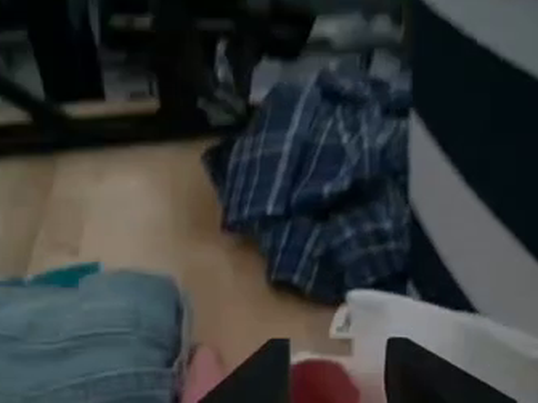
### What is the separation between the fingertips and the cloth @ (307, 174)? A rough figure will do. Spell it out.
fifteen inches

